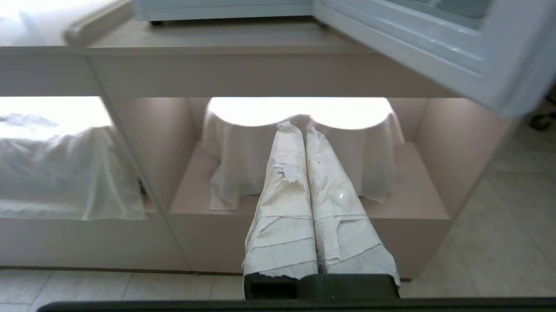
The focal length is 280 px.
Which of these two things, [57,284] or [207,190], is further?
[57,284]

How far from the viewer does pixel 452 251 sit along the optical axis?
1.156 meters

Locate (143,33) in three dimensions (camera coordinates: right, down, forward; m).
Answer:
(-0.260, -0.237, 0.537)

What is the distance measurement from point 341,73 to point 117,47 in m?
0.401

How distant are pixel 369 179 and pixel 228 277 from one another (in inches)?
27.04

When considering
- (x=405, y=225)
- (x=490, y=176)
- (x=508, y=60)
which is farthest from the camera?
(x=490, y=176)

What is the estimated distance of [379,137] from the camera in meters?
0.733

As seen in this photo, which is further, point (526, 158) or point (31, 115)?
point (526, 158)

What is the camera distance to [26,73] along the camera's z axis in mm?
540

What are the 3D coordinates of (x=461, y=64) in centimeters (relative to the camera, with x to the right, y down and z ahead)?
(18.7, -9.4, 28.5)

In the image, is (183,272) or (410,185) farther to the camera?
(183,272)

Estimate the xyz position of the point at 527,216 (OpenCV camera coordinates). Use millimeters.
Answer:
(1139, 272, 1269)

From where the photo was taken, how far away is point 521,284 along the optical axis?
3.483 ft

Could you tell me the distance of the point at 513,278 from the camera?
1.080 meters

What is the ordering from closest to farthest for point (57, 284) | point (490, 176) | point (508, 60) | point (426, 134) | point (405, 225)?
1. point (508, 60)
2. point (405, 225)
3. point (426, 134)
4. point (57, 284)
5. point (490, 176)

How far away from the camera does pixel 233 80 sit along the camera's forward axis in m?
0.531

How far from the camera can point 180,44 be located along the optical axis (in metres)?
0.492

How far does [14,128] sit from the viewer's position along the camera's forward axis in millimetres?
852

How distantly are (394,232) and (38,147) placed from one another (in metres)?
1.087

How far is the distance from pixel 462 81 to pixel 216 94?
41.5cm

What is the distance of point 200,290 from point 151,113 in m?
0.712

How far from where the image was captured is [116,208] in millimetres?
835

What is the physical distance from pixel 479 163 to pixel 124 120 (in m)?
0.832
